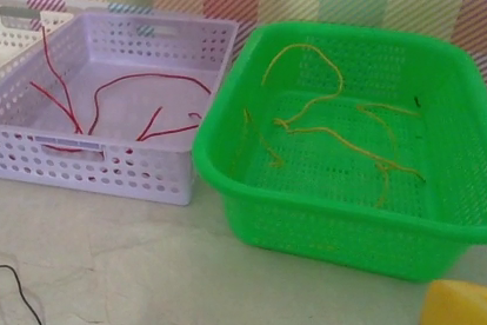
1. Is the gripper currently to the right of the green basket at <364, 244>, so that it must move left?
no
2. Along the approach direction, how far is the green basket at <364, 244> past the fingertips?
8.7 in
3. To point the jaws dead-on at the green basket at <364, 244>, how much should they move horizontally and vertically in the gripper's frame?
right 5.6 in; down 6.6 in
